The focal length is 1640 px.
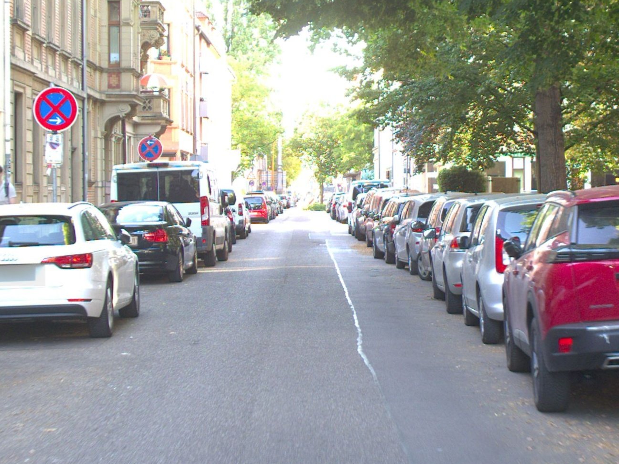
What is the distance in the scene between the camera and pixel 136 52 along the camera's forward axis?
51.7m

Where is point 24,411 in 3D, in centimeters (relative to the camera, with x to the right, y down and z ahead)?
(-204, 128, 1176)

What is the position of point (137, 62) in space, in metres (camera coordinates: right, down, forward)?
(-5.41, -5.31, 51.67)

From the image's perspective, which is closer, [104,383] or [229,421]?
[229,421]

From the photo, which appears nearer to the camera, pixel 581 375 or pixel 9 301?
pixel 581 375

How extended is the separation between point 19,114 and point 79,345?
18.6m

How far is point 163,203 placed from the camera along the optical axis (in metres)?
28.5

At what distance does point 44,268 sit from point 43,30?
21.4 metres

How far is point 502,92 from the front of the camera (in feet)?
179

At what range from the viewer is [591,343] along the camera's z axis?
10913mm

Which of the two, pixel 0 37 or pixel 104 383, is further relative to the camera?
pixel 0 37

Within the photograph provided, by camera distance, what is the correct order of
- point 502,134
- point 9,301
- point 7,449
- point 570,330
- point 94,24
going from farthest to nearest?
point 502,134 → point 94,24 → point 9,301 → point 570,330 → point 7,449

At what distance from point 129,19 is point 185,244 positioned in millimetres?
27568

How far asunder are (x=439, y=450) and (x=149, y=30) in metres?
44.5

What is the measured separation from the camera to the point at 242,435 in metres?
10.4

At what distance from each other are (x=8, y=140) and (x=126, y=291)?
17.2m

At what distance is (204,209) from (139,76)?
62.9 feet

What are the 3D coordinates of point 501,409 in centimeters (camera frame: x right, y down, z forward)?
(137, 126, 1171)

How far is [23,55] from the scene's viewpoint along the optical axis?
34449 mm

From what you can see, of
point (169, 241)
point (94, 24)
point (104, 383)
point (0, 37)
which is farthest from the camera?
point (94, 24)

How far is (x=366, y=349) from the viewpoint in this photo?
16.1 meters

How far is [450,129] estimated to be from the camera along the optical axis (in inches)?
2379

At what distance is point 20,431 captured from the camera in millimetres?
10696
